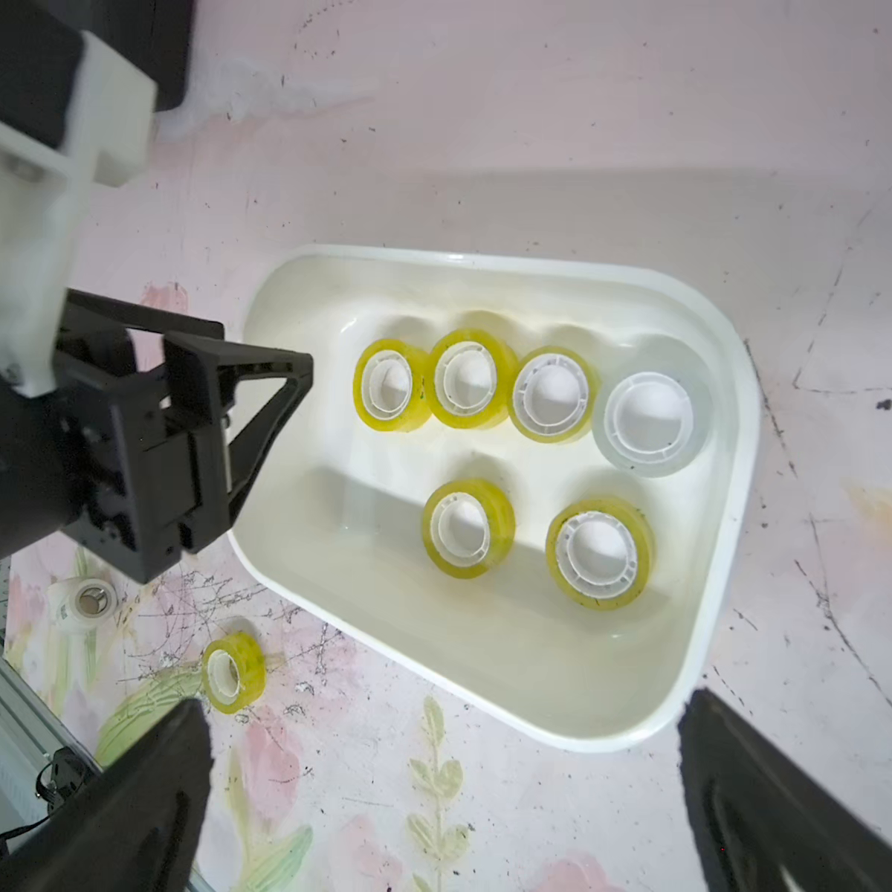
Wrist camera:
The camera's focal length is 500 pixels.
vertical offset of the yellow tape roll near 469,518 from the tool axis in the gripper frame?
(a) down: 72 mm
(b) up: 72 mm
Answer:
(a) down: 72 mm
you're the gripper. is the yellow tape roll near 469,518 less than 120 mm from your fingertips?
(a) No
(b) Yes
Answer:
(a) No
